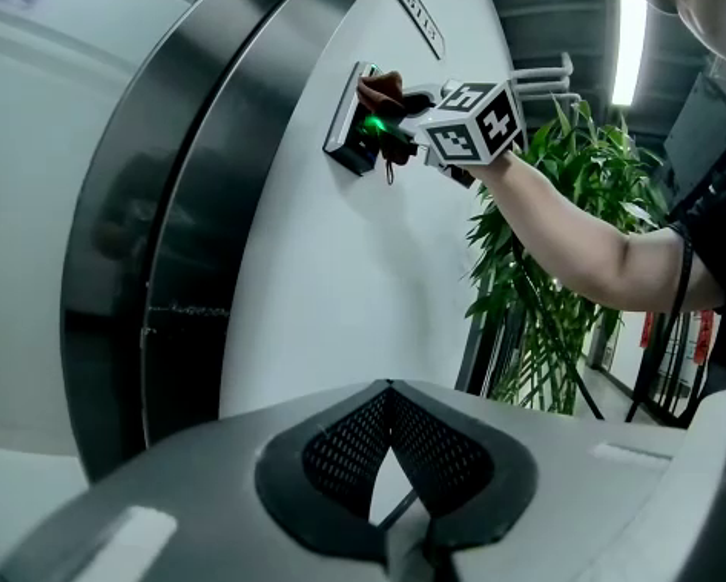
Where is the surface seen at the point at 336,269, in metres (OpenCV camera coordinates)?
(-0.042, -0.034, 0.366)

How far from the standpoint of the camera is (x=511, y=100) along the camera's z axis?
162 mm

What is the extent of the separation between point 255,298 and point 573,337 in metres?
0.814

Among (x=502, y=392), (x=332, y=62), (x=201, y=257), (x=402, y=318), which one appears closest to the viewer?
(x=201, y=257)

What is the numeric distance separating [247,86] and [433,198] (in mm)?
467

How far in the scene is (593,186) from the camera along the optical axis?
0.424m

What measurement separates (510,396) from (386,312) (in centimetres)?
66.3

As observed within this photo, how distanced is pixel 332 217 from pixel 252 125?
0.552 feet

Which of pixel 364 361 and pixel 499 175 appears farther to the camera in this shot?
pixel 364 361

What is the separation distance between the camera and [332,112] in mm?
296

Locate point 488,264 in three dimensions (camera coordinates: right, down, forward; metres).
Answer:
(0.370, -0.074, 0.619)

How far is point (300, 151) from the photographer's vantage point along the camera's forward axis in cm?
27.9

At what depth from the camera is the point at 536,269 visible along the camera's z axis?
57.8 cm

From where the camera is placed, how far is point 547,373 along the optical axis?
0.584m

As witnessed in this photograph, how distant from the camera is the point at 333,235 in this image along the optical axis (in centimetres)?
35.0

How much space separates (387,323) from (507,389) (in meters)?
0.625

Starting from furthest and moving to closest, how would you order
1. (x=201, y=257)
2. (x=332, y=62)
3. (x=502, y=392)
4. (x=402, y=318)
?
(x=502, y=392) > (x=402, y=318) > (x=332, y=62) > (x=201, y=257)

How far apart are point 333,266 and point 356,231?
2.91 inches

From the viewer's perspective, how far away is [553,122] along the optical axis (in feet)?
1.343

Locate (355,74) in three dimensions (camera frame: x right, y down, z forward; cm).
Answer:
(-2.2, -35.1, 28.9)

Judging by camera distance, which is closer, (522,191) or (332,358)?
(522,191)

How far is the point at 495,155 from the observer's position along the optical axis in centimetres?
20.1

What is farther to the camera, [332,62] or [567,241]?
[332,62]
